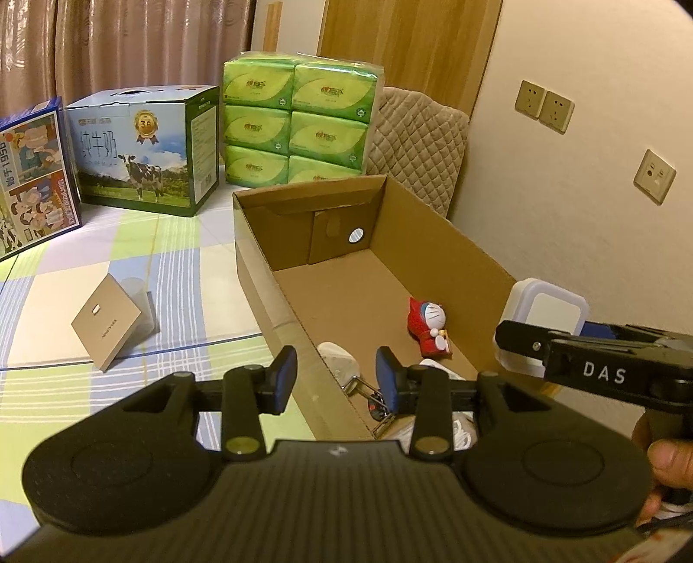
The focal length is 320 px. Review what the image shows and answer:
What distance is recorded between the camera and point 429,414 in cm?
7.3

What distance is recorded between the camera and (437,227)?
0.36 m

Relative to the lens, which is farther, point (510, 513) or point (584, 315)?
point (584, 315)

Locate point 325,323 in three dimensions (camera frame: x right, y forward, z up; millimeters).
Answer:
(-15, 380, -59)

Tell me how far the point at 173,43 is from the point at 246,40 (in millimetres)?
313

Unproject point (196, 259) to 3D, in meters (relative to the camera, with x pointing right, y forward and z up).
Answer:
(-0.200, 0.426, 0.021)

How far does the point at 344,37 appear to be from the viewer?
0.55 metres

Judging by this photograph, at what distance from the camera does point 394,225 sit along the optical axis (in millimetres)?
435

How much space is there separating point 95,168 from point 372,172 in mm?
589

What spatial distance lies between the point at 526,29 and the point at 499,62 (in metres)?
0.14

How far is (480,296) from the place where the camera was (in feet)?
1.08

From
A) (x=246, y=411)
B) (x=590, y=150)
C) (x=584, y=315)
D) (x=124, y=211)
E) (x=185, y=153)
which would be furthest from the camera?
(x=590, y=150)

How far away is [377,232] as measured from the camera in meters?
0.47

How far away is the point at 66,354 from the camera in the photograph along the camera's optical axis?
27.0 cm

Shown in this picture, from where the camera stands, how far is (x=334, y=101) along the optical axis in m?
0.45

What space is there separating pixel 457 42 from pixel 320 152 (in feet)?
1.75

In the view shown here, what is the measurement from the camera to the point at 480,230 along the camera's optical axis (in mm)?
900

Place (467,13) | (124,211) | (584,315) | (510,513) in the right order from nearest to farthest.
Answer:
(510,513)
(584,315)
(124,211)
(467,13)

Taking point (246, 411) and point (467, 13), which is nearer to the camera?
point (246, 411)

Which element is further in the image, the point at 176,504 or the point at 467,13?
the point at 467,13

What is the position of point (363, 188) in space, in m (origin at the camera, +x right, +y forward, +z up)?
(0.033, 0.407, 0.110)

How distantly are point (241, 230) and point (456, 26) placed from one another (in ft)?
2.50

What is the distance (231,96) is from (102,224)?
0.32 meters
